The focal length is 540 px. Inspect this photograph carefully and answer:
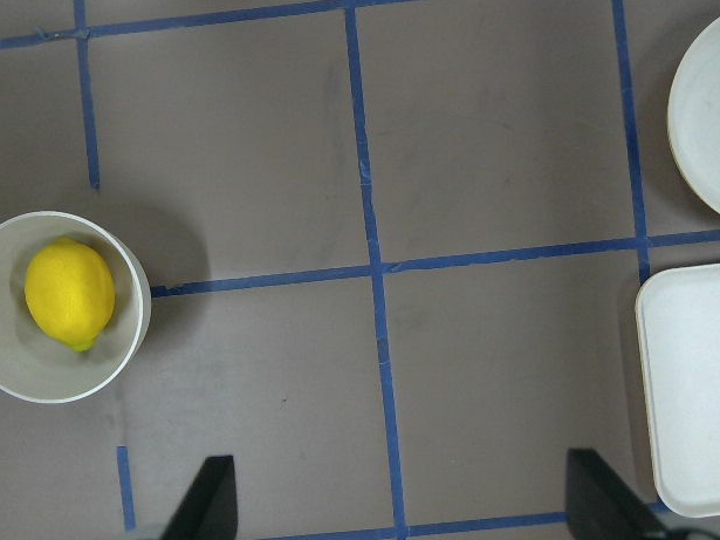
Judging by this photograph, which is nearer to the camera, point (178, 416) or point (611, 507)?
point (611, 507)

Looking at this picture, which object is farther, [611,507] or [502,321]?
[502,321]

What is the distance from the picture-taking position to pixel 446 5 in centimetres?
48.4

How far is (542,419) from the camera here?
0.49 metres

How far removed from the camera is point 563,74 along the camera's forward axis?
483 mm

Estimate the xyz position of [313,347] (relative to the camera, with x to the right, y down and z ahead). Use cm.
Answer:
(-4.2, 7.0, 49.4)

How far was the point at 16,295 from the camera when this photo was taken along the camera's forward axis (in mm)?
475

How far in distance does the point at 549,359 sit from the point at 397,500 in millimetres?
188

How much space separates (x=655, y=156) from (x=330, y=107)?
291mm

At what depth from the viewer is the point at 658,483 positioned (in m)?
0.48

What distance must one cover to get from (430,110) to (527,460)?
1.072ft

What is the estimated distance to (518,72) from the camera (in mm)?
484

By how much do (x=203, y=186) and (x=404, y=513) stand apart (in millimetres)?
348

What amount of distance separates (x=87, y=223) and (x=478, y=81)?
1.146ft

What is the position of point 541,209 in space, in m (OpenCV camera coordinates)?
(0.162, -0.054, 0.486)

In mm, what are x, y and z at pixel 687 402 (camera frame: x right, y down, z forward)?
(292, 118, 486)

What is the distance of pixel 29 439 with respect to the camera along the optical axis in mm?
503

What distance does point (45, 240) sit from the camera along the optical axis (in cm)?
46.7

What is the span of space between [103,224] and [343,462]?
1.011ft

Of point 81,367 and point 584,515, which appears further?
point 81,367

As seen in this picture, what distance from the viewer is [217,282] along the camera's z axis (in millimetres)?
494
